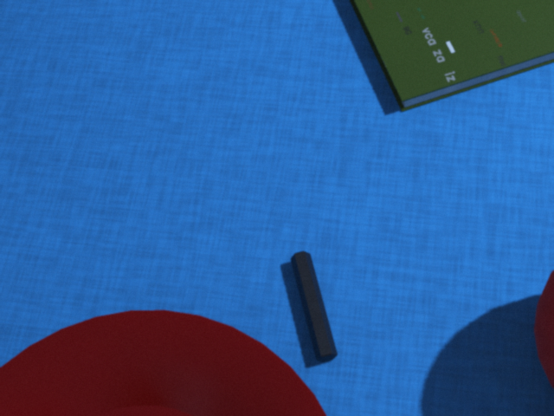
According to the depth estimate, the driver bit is 14.9 in from the camera.
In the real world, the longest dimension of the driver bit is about 2.0 in.
